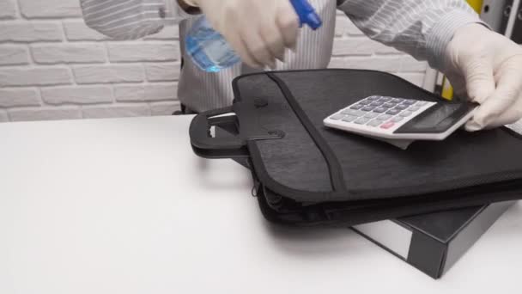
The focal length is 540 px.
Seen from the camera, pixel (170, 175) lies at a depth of 65.2cm.
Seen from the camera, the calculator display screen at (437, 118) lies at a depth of 58.5cm.
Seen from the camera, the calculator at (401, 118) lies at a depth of 59.3cm.
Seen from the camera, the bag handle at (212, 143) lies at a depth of 59.9cm.
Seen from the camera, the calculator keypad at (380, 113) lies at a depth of 61.6cm.
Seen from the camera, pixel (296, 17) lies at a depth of 60.9cm.
